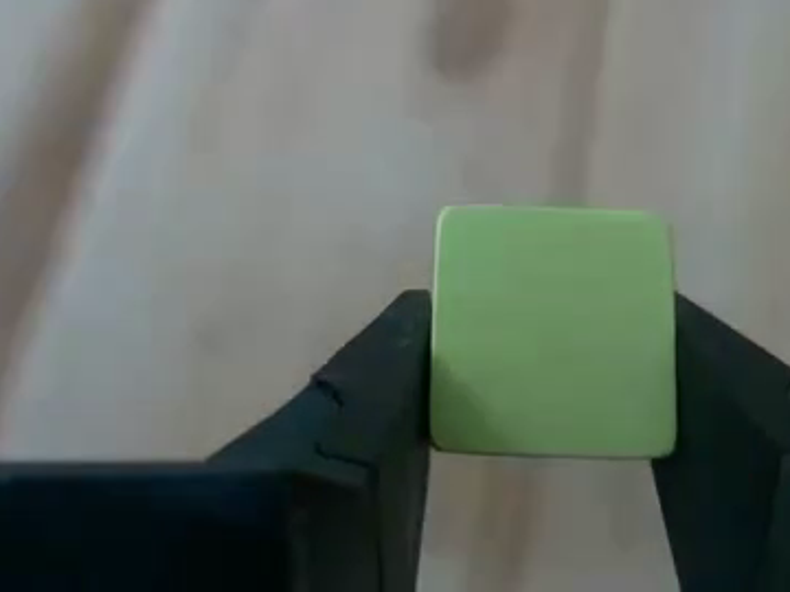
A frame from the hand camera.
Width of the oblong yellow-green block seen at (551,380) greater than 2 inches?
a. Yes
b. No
b.
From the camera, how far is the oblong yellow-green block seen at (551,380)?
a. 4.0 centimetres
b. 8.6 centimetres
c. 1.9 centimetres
b.
